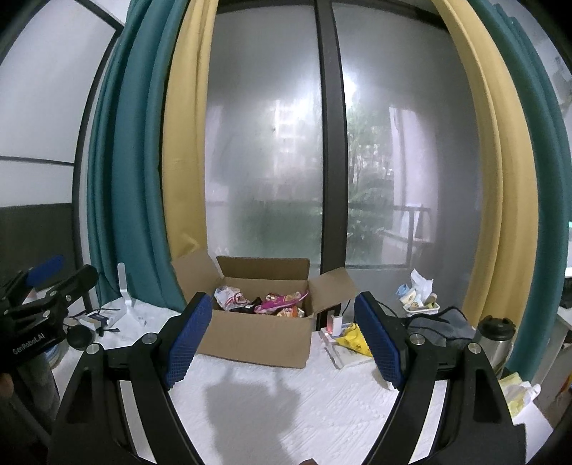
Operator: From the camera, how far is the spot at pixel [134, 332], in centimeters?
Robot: 47.8 centimeters
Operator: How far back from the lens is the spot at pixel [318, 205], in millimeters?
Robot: 693 millimeters
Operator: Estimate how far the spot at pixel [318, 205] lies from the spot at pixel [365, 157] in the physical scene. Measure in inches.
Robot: 8.6 inches
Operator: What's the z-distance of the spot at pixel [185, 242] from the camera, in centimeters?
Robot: 61.2 centimeters
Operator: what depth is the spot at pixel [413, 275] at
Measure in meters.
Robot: 0.517 meters
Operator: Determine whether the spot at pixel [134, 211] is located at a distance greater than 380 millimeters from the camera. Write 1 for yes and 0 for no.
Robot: 1
